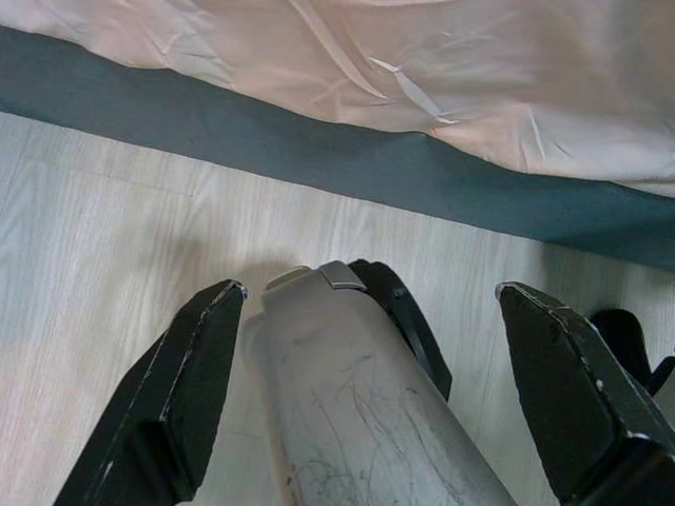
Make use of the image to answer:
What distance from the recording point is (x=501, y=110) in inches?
9.29

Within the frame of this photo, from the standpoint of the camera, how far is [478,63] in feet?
0.676

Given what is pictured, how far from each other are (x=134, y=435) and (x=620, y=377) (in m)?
0.082

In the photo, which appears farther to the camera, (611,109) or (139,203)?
(139,203)

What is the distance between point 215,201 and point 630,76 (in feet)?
1.406

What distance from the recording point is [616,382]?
0.074m

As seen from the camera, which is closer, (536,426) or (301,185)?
(536,426)

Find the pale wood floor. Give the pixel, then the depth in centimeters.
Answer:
(95,231), 50.4 centimeters

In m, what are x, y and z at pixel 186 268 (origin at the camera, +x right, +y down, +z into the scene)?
(-0.179, 0.022, 0.501)

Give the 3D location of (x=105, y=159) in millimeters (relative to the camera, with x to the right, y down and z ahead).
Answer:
(-281, -108, 514)

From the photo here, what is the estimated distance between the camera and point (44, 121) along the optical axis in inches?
19.46

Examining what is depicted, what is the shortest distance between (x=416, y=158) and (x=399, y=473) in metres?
0.282

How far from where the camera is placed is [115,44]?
262 mm

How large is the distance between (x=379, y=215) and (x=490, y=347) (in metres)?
0.216

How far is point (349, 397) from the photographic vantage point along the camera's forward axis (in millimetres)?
126

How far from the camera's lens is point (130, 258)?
500 mm

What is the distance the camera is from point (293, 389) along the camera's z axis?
0.462 ft
